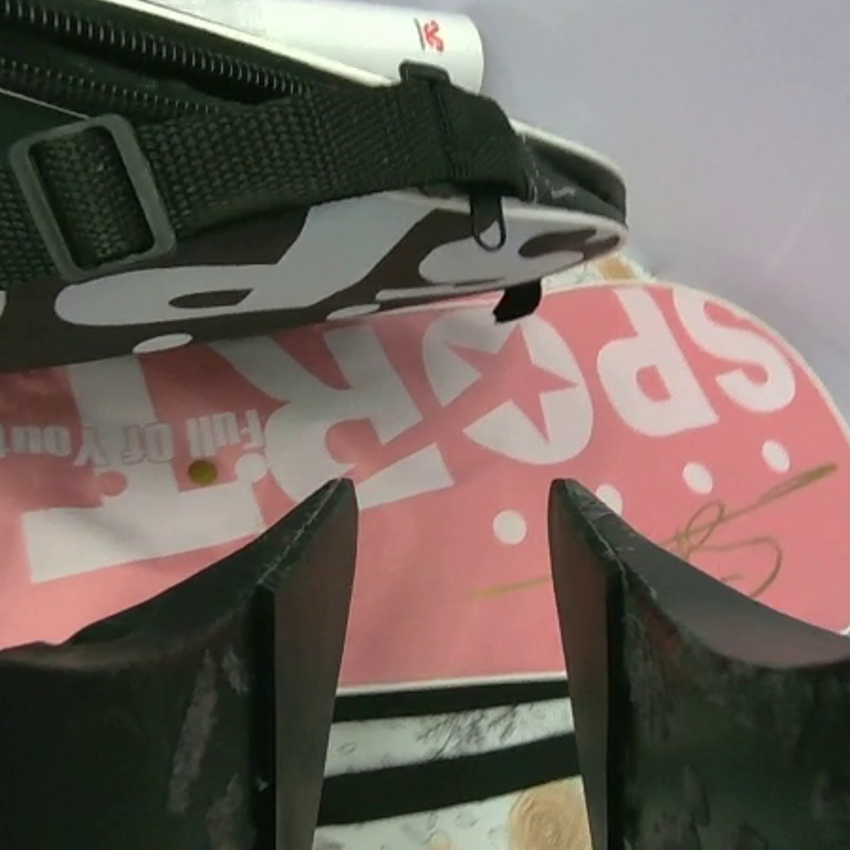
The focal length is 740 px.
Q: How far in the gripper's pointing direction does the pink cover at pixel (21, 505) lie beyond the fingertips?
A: 0.058m
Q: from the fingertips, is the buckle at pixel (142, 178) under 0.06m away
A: no
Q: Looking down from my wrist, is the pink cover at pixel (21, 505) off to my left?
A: yes
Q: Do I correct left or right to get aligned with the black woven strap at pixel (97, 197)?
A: left
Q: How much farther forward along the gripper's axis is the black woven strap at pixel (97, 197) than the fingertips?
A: 0.020m
